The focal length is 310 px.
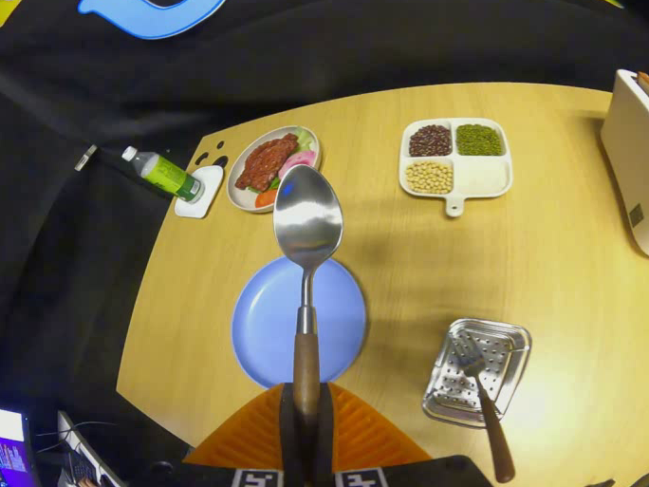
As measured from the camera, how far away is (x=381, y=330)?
33.6cm

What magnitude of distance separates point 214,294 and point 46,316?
0.744 m

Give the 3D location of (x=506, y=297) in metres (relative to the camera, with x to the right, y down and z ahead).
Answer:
(0.194, 0.062, 0.286)

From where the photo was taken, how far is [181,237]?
626 millimetres

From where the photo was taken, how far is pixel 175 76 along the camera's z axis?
57.2 cm

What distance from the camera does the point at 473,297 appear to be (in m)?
0.304

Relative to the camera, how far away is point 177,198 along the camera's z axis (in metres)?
0.695

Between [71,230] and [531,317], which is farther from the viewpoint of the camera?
[71,230]

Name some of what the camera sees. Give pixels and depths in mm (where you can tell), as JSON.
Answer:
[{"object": "green plastic bottle", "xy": [164, 174], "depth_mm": 564}, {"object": "pale wood-grain table", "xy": [596, 310]}, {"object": "shiny perforated wire cutlery holder", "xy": [477, 369]}, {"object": "polished steel spoon", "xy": [307, 225], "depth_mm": 157}]

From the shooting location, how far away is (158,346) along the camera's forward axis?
51.1 cm

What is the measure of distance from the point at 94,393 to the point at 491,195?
1.285m

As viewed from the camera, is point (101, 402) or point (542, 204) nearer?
point (542, 204)

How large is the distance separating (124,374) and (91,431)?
1.843 feet

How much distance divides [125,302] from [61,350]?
326 millimetres

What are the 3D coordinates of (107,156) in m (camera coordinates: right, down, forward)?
(-0.731, -0.362, 0.838)

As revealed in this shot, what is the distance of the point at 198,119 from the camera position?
0.733 metres

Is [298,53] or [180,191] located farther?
[180,191]

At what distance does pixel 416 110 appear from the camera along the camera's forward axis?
0.485m
